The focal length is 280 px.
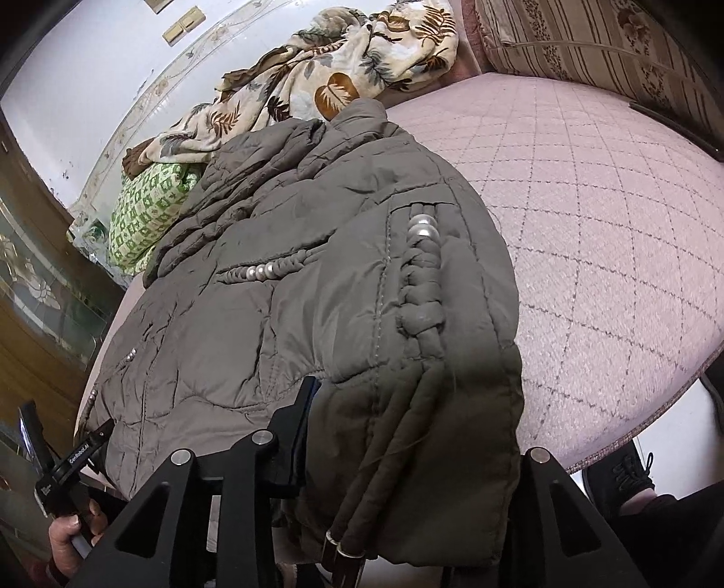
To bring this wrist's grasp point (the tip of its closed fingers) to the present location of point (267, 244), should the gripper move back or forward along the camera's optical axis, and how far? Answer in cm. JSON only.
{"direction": "forward", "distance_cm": 6.6}

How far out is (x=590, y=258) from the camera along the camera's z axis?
4.04 inches

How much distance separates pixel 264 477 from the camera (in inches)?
2.43

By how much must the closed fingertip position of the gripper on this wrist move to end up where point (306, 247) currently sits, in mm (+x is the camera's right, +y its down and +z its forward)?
(-32, -76, 33)

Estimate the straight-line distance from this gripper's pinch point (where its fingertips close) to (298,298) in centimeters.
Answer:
5.4

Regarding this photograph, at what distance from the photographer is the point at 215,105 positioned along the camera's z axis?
60.1 centimetres

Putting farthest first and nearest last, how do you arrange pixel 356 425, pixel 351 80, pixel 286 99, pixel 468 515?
pixel 286 99 → pixel 351 80 → pixel 356 425 → pixel 468 515

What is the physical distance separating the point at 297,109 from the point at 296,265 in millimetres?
612

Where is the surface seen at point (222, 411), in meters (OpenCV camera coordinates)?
(-0.070, 0.052, 0.127)

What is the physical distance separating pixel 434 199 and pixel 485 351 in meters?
0.081

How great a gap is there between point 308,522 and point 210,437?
74 mm

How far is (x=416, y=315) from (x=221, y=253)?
0.733 feet

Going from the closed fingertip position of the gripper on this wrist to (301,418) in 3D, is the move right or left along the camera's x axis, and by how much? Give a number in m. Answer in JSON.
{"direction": "left", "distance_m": 0.020}

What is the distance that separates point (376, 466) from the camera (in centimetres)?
6.7

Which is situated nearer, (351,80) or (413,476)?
(413,476)

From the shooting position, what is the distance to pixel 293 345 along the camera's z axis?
123mm

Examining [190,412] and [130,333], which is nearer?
[190,412]

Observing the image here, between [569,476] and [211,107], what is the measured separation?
1.001m

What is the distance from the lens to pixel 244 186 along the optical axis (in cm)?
31.9

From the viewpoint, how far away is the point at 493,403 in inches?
2.66

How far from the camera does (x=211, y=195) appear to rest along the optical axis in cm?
34.4

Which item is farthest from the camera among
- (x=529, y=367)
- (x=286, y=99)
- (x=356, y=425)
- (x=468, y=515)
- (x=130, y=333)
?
(x=286, y=99)

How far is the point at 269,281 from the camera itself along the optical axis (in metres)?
0.169

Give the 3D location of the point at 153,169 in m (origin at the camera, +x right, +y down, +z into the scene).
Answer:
(-0.600, -0.421, 0.573)

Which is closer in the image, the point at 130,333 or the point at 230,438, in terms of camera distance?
the point at 230,438

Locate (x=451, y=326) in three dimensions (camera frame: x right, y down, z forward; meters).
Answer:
(0.029, 0.004, 0.082)

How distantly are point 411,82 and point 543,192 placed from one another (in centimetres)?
55.7
